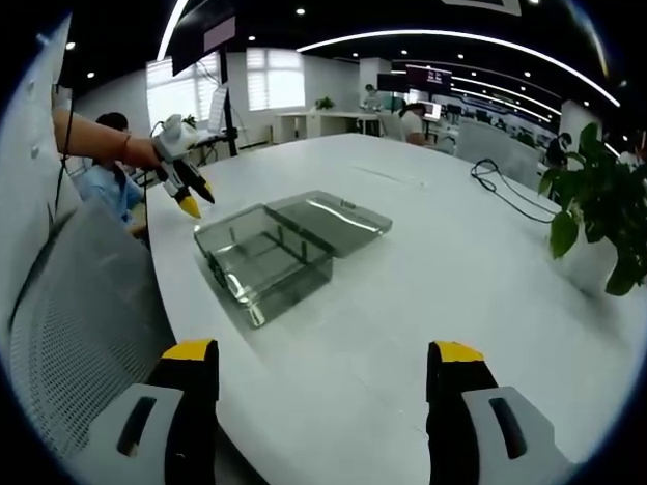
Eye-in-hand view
The nearer to the camera, of the point at (361, 273) and the point at (283, 127), is the point at (361, 273).
From the viewpoint of this photo, the point at (203, 350) is 91 mm away.
The point at (165, 341) and the point at (399, 101) sit about 4133 mm from each other.
Of the point at (365, 157) and the point at (165, 341), the shallower in depth is the point at (165, 341).
